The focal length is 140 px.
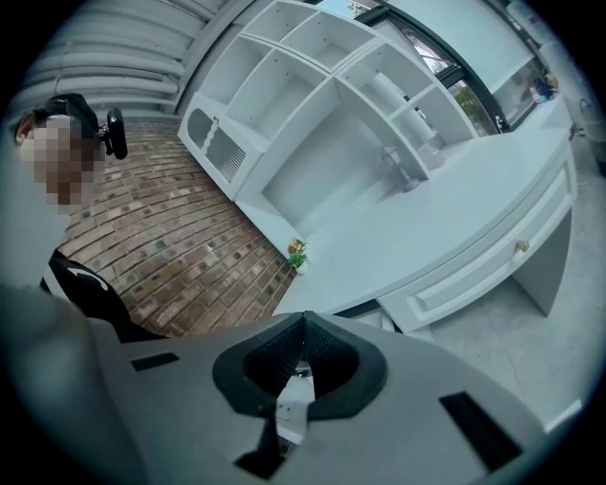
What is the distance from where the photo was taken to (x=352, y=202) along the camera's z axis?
73.5 centimetres

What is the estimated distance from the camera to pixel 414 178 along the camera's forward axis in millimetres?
443

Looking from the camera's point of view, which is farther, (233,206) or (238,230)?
(233,206)

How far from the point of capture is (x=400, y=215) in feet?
1.27

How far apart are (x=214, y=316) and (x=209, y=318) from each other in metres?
0.02

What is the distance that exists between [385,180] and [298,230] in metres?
0.61

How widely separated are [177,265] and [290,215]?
698 millimetres

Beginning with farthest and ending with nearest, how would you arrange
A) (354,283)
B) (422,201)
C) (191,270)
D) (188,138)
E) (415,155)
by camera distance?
1. (188,138)
2. (191,270)
3. (415,155)
4. (422,201)
5. (354,283)

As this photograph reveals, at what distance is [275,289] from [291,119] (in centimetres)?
78.1

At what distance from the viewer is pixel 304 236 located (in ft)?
3.23

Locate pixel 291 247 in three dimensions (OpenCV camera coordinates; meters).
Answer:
(-0.064, 0.030, 0.706)

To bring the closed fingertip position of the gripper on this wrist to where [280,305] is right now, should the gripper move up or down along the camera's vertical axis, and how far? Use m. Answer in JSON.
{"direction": "down", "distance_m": 0.196}

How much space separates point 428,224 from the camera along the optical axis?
25.3 cm

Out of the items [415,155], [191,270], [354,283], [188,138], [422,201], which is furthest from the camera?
[188,138]

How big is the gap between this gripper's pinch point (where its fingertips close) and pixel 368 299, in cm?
20.2

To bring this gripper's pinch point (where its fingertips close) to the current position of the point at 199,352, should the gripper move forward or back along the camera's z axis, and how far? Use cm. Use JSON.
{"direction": "back", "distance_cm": 6.4}

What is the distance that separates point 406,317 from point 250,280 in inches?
24.88

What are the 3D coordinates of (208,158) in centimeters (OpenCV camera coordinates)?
(-50.9, -44.3, 61.9)

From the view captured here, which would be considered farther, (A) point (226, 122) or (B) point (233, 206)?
(B) point (233, 206)

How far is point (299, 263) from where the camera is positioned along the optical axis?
2.019 feet

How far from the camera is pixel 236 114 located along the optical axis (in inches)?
21.42

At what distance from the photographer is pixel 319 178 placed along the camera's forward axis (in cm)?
80.8

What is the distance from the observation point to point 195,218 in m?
0.61

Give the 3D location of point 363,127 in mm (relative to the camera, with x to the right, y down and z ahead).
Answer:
(321, -622, 626)

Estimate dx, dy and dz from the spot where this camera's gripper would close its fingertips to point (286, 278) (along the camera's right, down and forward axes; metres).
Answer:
(-0.098, 0.169, 0.724)

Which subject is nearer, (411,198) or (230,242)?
(411,198)

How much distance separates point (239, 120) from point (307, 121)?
0.37 meters
